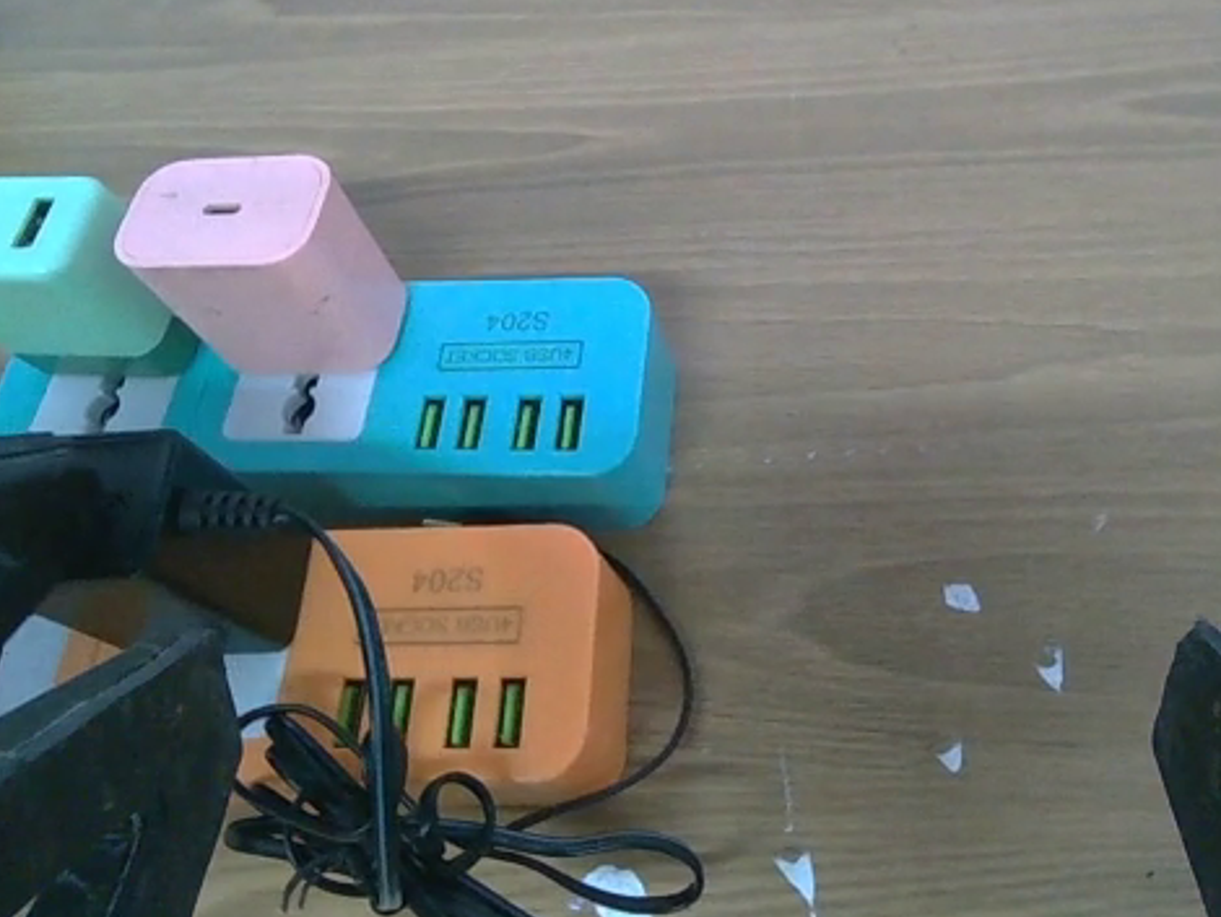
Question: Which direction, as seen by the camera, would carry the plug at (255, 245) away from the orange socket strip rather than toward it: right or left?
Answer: left

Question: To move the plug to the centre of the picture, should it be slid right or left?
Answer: right

